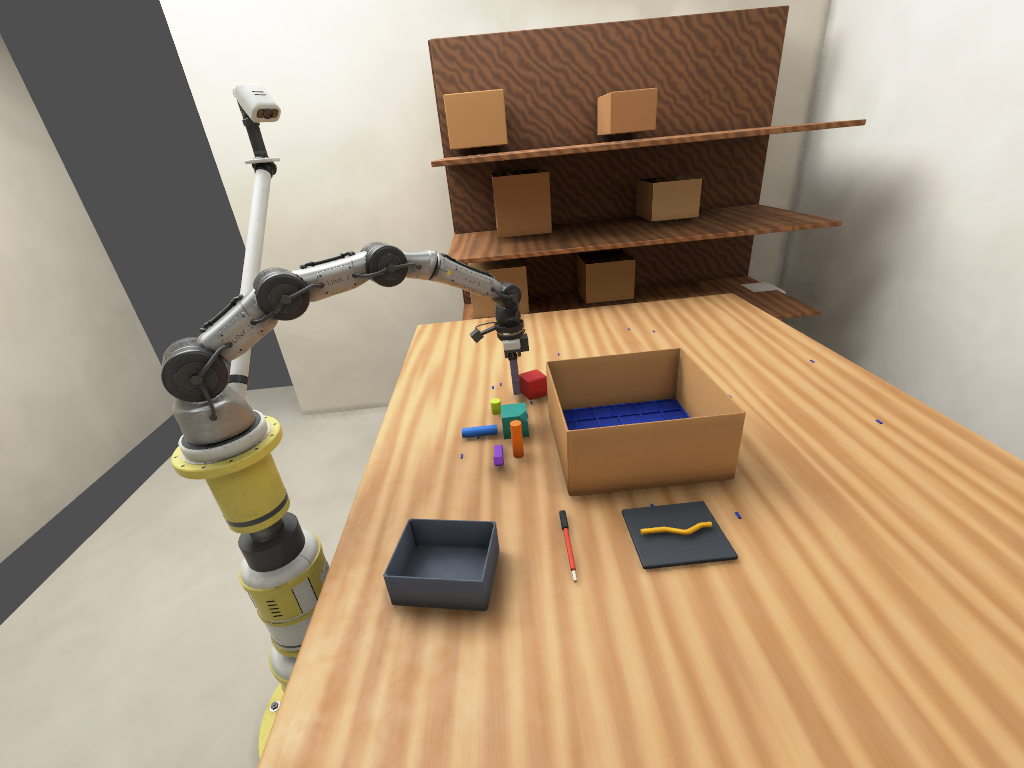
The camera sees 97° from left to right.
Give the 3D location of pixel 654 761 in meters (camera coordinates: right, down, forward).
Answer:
(0.144, 0.382, 0.462)

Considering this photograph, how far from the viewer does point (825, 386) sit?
1073mm

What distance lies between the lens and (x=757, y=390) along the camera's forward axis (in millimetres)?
1084

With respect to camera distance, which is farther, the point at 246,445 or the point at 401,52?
the point at 401,52

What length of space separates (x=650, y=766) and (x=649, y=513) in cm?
35.1

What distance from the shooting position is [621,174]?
2055 mm

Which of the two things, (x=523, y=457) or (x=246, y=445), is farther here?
(x=523, y=457)

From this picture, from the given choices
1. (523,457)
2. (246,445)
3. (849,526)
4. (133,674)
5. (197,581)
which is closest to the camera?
(849,526)

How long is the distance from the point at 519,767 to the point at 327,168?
7.621 feet

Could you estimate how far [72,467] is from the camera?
2172 millimetres

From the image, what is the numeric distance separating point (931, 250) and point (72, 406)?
12.110ft

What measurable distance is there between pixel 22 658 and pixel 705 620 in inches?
81.60

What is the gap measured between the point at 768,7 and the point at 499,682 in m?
2.46

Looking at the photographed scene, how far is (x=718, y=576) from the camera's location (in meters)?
0.65

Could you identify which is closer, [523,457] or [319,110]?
[523,457]

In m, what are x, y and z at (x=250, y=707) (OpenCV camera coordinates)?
(-0.719, 0.889, 1.256)

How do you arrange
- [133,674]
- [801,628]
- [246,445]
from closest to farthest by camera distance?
1. [801,628]
2. [246,445]
3. [133,674]

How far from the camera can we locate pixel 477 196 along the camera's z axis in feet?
6.76

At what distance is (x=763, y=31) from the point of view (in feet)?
6.04

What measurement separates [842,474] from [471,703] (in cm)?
72.0

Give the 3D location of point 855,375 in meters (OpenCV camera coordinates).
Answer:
(0.831, -0.021, 1.106)

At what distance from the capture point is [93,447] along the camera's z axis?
229.1 centimetres

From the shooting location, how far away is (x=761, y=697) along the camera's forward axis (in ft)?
1.66
